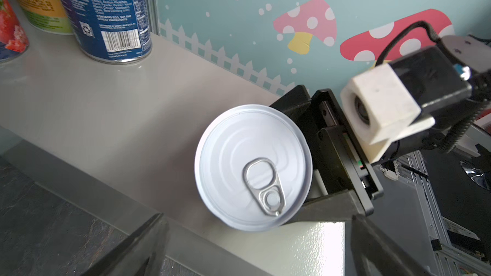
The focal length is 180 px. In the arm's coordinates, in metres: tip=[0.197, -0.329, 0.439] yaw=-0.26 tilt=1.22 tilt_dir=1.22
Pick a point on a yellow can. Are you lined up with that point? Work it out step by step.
Yellow can: pixel (47, 19)
Where the gripper would land if it went straight down: (251, 232)
Gap right in the image ~ -0.260 m
Gap up in the image ~ 0.222 m
Image right, in the arm's axes = (cos(yaw), sin(yaw)) = (cos(-0.26), sin(-0.26)) = (0.966, -0.257)
Image up, in the arm's axes = (-sin(yaw), cos(yaw)) = (0.257, 0.966)
Move = gap right * image right + gap up * image up = -0.260 * (0.966, -0.257) + 0.222 * (0.257, 0.966) = (-0.194, 0.281) m
Goal = tip + move = (0.197, -0.329) + (-0.194, 0.281) = (0.003, -0.048) m
Length of the move = sqrt((-0.194)**2 + 0.281**2) = 0.341 m
Lined up (within 0.02 m)? 0.341 >= 0.02, so no
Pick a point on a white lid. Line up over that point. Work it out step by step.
White lid: pixel (251, 132)
Where the gripper would land if it went straight down: (251, 232)
Gap right in the image ~ -0.004 m
Gap up in the image ~ 0.056 m
Image right, in the arm's axes = (cos(yaw), sin(yaw)) = (cos(-0.26), sin(-0.26)) = (0.966, -0.257)
Image up, in the arm's axes = (-sin(yaw), cos(yaw)) = (0.257, 0.966)
Move = gap right * image right + gap up * image up = -0.004 * (0.966, -0.257) + 0.056 * (0.257, 0.966) = (0.011, 0.055) m
Goal = tip + move = (0.197, -0.329) + (0.011, 0.055) = (0.208, -0.274) m
Length of the move = sqrt(0.011**2 + 0.055**2) = 0.056 m
Lined up before moving (within 0.02 m)? 0.056 >= 0.02, so no
